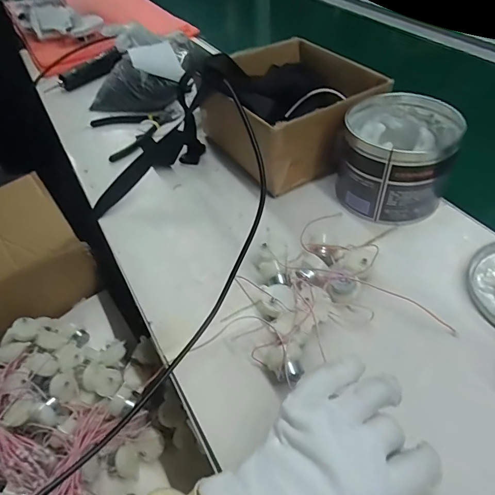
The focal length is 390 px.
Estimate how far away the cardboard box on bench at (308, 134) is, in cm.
55.6
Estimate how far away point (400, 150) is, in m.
0.416
